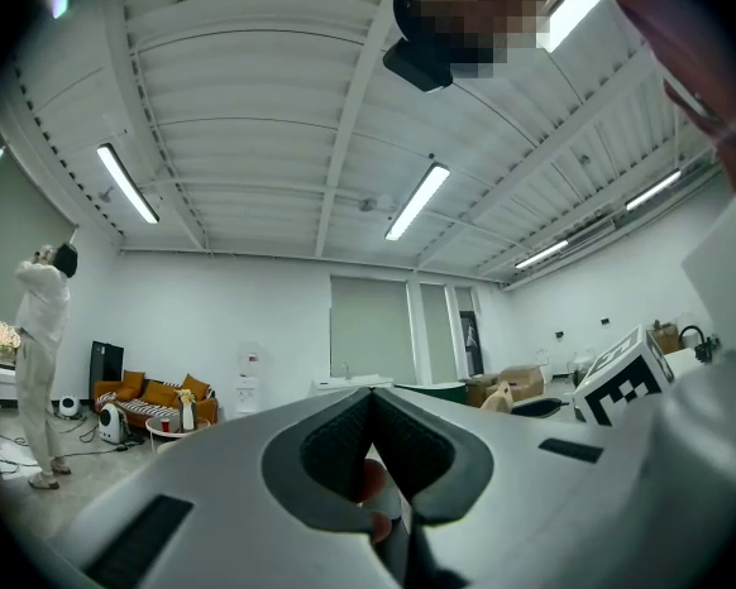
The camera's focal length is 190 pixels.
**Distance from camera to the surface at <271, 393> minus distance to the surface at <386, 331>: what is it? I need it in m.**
Roughly -1.0 m.

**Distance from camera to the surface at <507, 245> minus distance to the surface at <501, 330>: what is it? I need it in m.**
Roughly -1.0 m.

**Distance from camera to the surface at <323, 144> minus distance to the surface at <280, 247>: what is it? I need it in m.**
Roughly -1.4 m.

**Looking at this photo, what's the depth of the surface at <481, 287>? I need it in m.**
Roughly 4.4 m.

